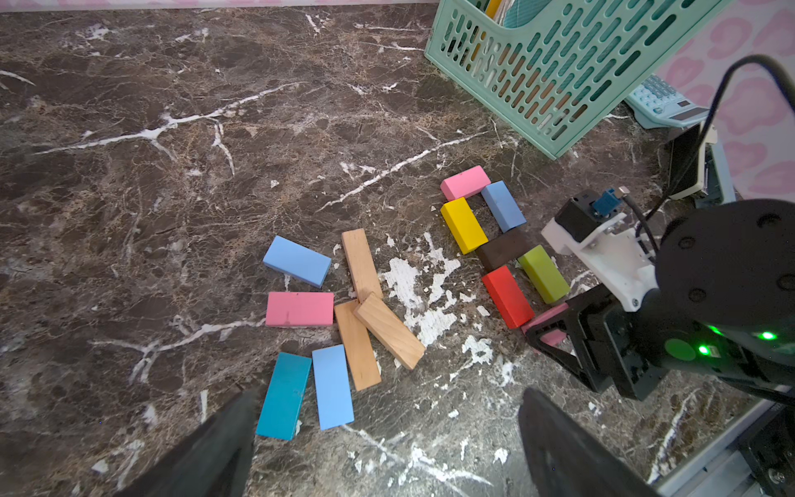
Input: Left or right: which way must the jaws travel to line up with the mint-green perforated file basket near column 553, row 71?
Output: Right
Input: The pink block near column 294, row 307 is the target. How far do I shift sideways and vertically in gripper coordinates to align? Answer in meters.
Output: Left: 0.089 meters, down: 0.078 meters
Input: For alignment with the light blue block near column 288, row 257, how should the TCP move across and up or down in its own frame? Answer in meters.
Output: Left: 0.100 meters, down: 0.046 meters
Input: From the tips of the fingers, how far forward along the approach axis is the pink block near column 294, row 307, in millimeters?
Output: ~147 millimeters
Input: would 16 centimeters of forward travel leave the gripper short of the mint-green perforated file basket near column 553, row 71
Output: Yes
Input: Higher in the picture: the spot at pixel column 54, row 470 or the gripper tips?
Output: The gripper tips
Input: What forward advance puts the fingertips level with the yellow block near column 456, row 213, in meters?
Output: ~0.252 meters
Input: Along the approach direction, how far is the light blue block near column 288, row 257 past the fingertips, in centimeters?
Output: ~18.1 centimeters
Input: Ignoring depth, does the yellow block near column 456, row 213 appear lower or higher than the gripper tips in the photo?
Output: Higher
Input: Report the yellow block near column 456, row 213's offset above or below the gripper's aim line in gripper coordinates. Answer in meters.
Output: Down: 0.028 meters
